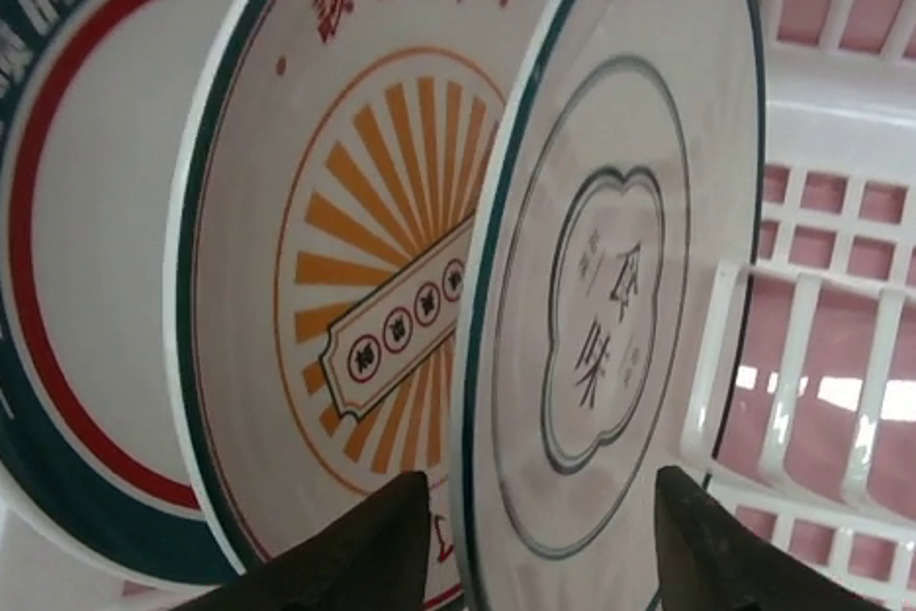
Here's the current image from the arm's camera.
end effector tip to the teal plate seen at (77, 243) distance:
11.0 centimeters
tool tip to the sunburst plate seen at (372, 284) along axis:
4.9 centimeters
the white plate seen at (605, 302) separation from fingertips:
5.2 centimeters
